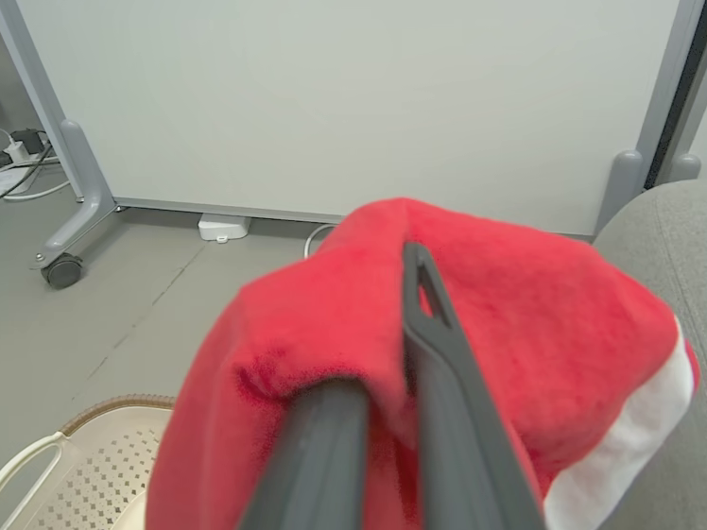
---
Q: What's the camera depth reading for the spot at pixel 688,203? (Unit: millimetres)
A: 358 mm.
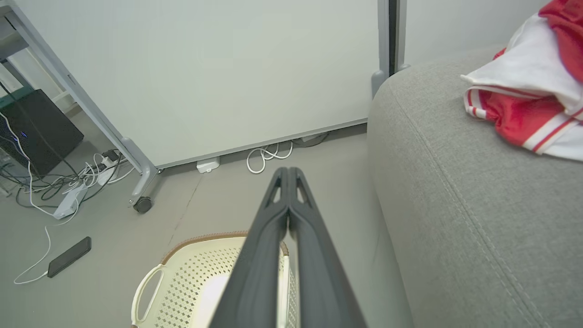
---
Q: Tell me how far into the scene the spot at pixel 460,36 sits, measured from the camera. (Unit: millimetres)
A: 604 mm.
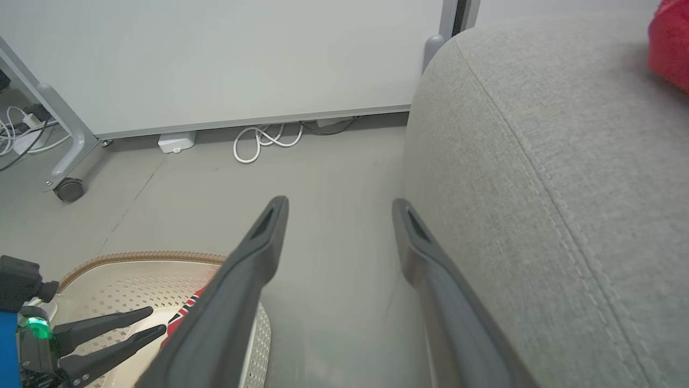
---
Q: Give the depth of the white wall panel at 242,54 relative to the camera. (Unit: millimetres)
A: 569 mm.
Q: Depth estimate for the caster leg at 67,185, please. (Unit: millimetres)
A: 636 mm.
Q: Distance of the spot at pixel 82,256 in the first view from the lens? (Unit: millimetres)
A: 935 mm.
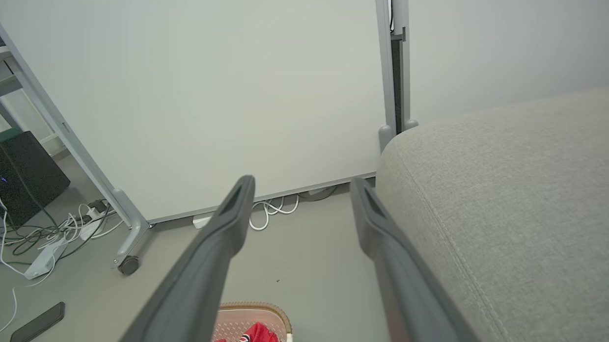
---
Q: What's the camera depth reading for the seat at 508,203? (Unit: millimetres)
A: 242 mm.
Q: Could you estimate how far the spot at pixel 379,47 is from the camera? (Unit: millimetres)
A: 617 mm.
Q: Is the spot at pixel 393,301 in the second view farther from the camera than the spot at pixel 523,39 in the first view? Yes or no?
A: No.
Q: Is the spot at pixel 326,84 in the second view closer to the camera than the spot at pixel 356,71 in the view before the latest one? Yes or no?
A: No.
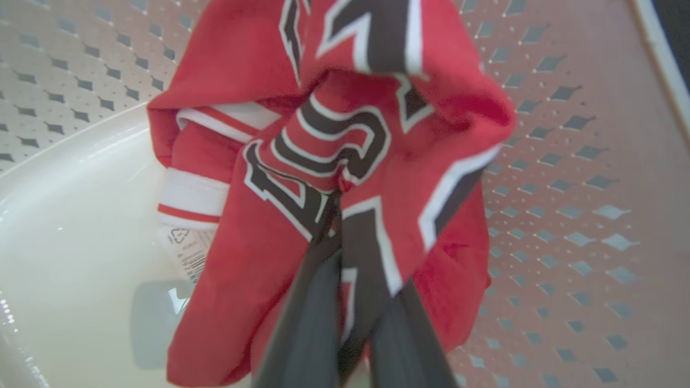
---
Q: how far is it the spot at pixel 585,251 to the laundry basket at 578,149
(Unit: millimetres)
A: 43 mm.
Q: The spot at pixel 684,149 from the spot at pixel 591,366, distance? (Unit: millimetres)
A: 84 mm.
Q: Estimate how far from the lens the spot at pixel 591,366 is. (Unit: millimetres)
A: 107 mm.
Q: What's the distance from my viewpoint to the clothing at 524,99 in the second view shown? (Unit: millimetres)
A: 204 mm.
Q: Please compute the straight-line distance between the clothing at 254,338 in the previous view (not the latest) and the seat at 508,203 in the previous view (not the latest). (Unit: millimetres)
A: 434 mm.
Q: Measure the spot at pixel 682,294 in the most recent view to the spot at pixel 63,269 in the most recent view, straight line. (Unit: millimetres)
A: 267 mm.
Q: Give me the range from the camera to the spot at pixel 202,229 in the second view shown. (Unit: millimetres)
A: 713 mm.
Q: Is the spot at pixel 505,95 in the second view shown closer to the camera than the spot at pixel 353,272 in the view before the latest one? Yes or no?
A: Yes.
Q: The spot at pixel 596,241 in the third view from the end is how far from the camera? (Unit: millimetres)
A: 113 mm.
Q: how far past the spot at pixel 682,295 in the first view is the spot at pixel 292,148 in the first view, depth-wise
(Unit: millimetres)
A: 475 mm.
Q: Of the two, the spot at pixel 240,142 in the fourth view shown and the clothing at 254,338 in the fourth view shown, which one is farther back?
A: The spot at pixel 240,142 in the fourth view shown.
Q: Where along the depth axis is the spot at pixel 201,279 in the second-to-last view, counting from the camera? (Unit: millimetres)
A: 63 mm.
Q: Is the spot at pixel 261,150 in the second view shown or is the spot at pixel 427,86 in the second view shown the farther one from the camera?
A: The spot at pixel 261,150 in the second view shown.
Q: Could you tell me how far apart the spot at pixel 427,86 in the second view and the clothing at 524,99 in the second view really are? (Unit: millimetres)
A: 147 mm.
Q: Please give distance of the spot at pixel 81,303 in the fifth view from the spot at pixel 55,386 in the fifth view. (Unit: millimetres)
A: 41 mm.
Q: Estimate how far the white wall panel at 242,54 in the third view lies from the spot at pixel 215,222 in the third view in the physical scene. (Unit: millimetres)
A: 374 mm.
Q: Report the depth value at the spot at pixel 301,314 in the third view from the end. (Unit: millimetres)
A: 428 mm.
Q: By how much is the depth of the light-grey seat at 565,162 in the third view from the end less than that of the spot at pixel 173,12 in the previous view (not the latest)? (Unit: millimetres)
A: 422 mm.
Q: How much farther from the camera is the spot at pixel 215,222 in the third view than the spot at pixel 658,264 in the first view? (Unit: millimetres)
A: 243 mm.
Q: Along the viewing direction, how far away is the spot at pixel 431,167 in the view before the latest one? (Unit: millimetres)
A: 341 mm.
